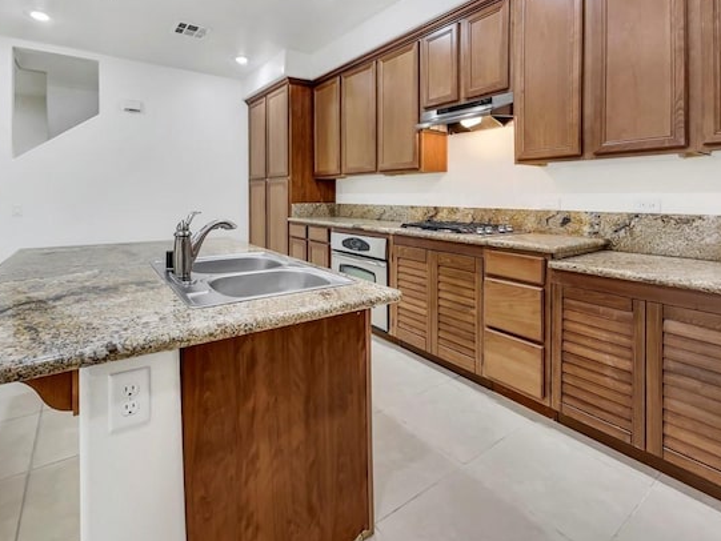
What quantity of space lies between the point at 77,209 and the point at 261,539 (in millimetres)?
4705

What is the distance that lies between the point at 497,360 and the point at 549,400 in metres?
0.37

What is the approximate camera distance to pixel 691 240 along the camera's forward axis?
7.48 ft

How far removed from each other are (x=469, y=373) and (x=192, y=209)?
13.5ft

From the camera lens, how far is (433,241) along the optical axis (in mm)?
3029

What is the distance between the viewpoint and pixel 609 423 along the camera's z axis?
2.08 m

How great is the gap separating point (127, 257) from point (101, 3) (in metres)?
2.94

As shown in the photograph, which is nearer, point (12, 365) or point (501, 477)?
point (12, 365)

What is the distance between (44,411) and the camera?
2.48 meters

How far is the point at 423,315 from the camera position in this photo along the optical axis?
125 inches

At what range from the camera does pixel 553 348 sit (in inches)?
91.2

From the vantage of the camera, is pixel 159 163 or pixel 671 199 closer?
pixel 671 199

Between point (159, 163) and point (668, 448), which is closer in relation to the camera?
point (668, 448)

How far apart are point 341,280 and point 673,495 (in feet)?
5.56

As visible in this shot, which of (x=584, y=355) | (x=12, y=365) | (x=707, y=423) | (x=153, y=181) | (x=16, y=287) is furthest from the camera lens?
(x=153, y=181)

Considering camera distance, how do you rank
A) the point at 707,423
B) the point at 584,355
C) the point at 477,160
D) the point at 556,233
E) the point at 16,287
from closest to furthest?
the point at 16,287 → the point at 707,423 → the point at 584,355 → the point at 556,233 → the point at 477,160

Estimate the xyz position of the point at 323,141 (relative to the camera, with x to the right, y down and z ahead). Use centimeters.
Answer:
(-42, -141, 474)

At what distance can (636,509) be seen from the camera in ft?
5.69

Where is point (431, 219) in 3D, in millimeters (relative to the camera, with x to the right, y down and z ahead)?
(617, -446, 3806)

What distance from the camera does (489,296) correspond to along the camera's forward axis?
2.65 meters

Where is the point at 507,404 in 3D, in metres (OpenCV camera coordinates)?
(0.90, 0.83, 2.63)

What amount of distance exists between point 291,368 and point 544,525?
3.95 feet

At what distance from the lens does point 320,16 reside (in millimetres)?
3919
